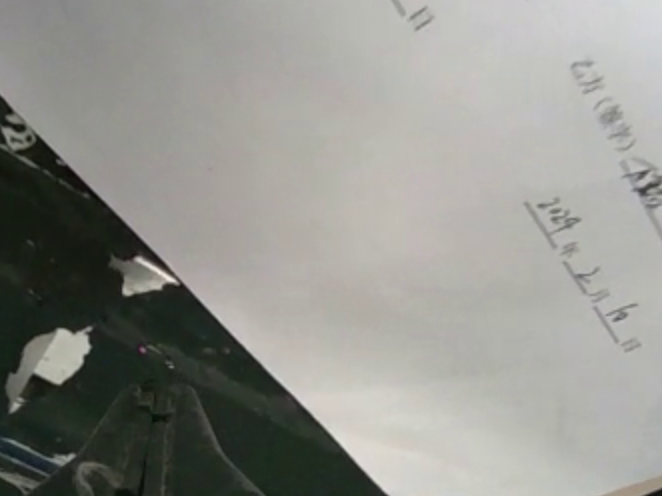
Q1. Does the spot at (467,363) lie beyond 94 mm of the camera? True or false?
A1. True

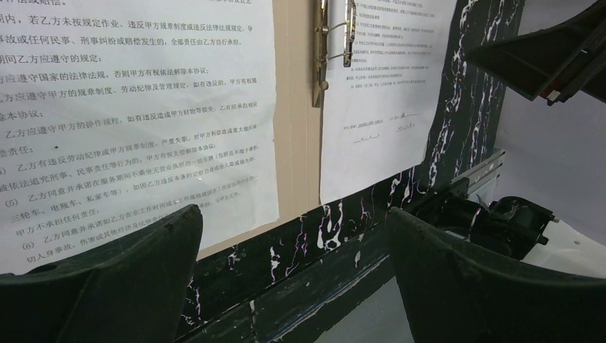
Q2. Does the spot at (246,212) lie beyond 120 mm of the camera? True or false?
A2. True

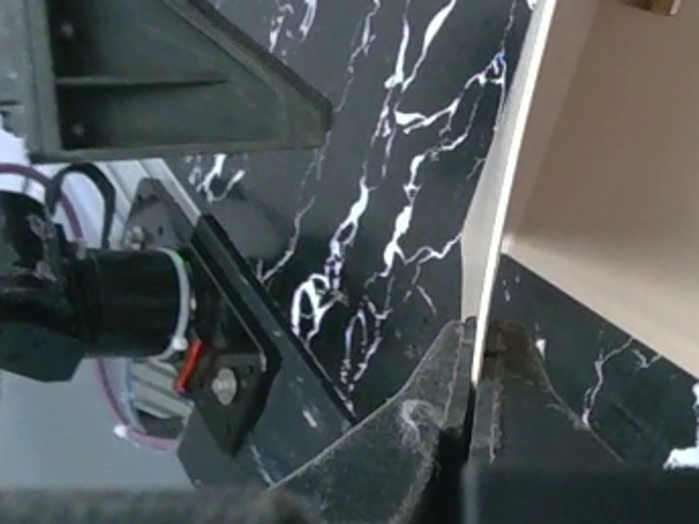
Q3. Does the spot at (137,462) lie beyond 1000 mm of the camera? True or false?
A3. False

